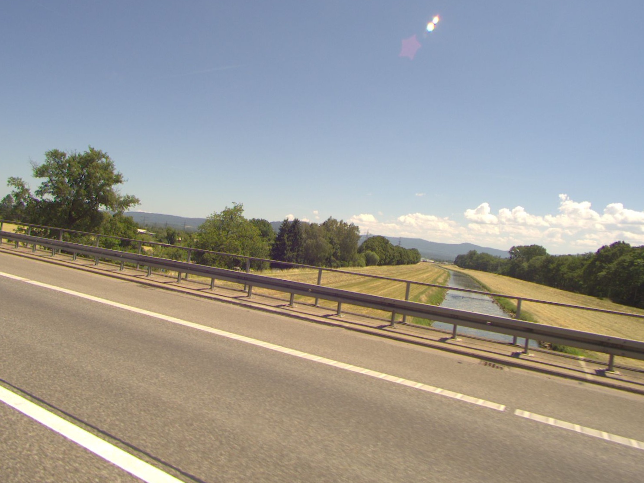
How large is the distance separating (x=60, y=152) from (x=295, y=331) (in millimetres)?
60105

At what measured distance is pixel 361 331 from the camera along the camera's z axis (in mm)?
9113

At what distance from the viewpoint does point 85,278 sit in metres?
11.8

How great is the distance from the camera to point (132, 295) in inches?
393

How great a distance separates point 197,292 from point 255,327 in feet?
12.9

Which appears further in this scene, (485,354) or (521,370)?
(485,354)

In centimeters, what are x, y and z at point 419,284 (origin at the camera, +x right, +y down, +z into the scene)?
(231, 99, 1041)

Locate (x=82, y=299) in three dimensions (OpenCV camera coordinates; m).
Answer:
(-4.95, 1.16, 8.43)

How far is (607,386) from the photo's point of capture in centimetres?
728

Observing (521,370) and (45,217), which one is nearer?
(521,370)

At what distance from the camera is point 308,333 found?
27.3 feet

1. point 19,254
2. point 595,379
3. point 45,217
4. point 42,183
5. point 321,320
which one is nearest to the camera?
point 595,379

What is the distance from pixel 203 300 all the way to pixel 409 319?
17.0ft

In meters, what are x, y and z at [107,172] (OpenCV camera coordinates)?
(-29.75, -9.20, 57.26)

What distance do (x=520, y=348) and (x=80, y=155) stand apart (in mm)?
61423

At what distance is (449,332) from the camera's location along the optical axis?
33.0 ft

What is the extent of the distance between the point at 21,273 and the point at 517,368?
1210 centimetres

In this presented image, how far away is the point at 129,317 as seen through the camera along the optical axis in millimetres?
7371

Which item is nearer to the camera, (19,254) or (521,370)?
(521,370)

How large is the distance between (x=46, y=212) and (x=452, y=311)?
59694 mm

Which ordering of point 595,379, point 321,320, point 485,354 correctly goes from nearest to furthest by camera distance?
point 595,379
point 485,354
point 321,320

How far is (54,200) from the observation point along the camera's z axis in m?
55.1

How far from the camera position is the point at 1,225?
740 inches
